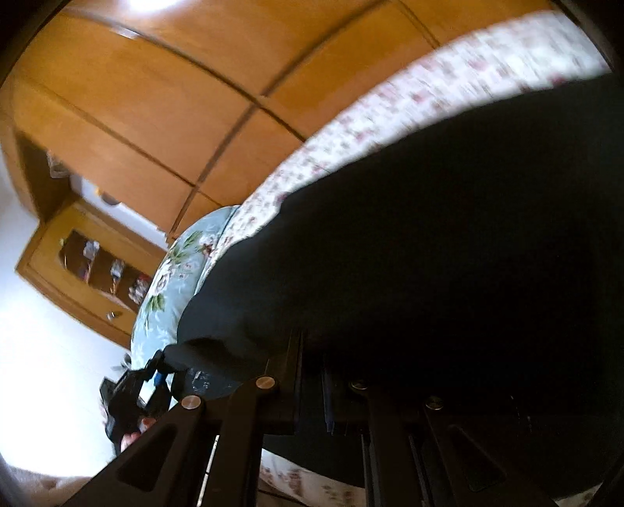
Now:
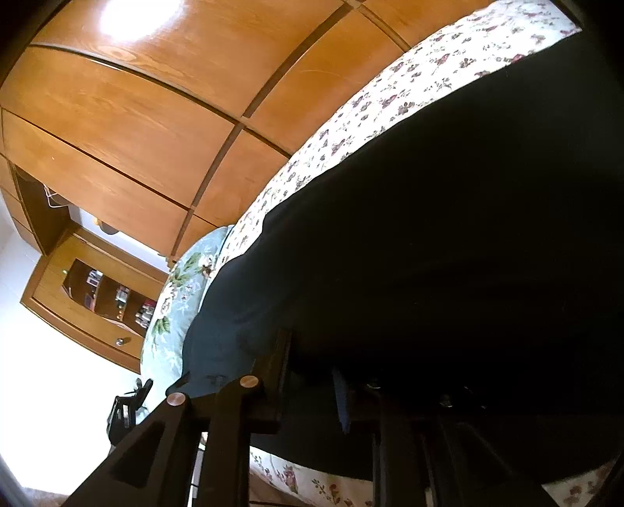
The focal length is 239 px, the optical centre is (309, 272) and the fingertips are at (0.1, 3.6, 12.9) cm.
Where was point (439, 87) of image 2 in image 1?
[478, 91]
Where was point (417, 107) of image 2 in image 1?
[454, 107]
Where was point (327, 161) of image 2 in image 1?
[350, 148]
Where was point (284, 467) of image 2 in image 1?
[289, 468]
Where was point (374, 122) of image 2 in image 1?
[404, 115]
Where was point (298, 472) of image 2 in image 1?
[306, 476]
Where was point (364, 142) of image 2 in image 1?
[393, 133]
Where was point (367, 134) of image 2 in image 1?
[397, 125]
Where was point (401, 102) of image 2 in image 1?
[434, 99]
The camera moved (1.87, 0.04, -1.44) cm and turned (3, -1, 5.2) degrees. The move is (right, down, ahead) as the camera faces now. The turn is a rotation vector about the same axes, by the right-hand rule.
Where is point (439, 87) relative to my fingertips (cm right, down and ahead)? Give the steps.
Same point in image 1: (478, 91)
Lens distortion: too large to triangulate
Estimated depth: about 16.0 cm
Right of the camera: about 13.2 cm
Down from the camera: about -18.8 cm
Offset = (right, down, depth) - fingertips = (13.2, -18.8, 16.0) - (0.1, 3.6, 12.9) = (13.1, -22.4, 3.1) cm
Between the fingers? no
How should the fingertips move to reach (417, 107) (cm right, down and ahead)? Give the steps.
Same point in image 1: (454, 107)
Lens distortion: too large to triangulate
Estimated depth: about 18.1 cm
Right of the camera: about 11.0 cm
Down from the camera: about -16.8 cm
Offset = (right, down, depth) - fingertips = (11.0, -16.8, 18.1) - (0.1, 3.6, 12.9) = (10.9, -20.4, 5.2) cm
Between the fingers? no
